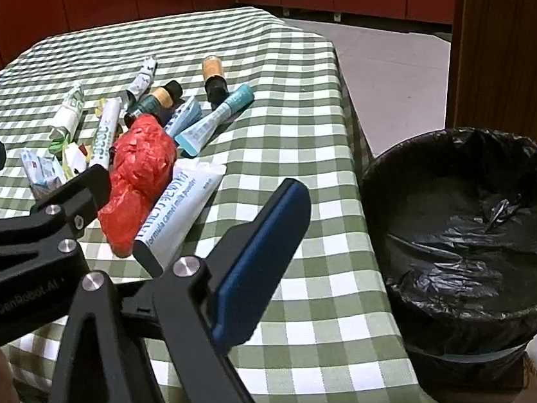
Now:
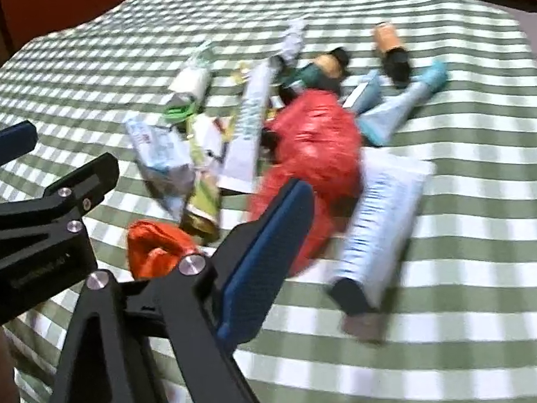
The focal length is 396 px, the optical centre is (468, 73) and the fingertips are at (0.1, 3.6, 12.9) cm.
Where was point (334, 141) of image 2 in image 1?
[146, 149]
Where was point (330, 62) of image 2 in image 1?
[163, 93]
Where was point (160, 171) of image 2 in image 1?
[42, 187]
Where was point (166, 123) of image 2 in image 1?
[50, 154]
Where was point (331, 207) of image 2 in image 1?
[150, 203]
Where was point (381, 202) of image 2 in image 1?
[173, 194]
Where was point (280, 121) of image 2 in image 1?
[120, 141]
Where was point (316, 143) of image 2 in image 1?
[135, 152]
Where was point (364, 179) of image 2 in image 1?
[171, 179]
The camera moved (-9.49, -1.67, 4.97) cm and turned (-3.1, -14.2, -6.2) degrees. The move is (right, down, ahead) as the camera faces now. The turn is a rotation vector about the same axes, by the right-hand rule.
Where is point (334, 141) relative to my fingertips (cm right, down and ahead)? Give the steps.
Match in image 1: (146, 149)
Lens distortion: too large to triangulate
Depth by eye ≈ 19.6 cm
Right of the camera ≈ -7.0 cm
Down from the camera ≈ 3.5 cm
From the fingertips = (right, down, depth) - fingertips = (-7.0, 3.5, 19.6) - (0.1, 3.6, 12.9) = (-7.1, -0.1, 6.7) cm
Would the fingertips close on that exact spot? no
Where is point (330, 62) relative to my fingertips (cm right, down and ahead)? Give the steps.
Match in image 1: (163, 93)
Lens distortion: too large to triangulate
Depth by eye ≈ 29.7 cm
Right of the camera ≈ -10.8 cm
Down from the camera ≈ -0.9 cm
From the fingertips = (right, down, depth) - fingertips = (-10.8, -0.9, 29.7) - (0.1, 3.6, 12.9) = (-10.9, -4.5, 16.8) cm
Would the fingertips close on that exact spot? no
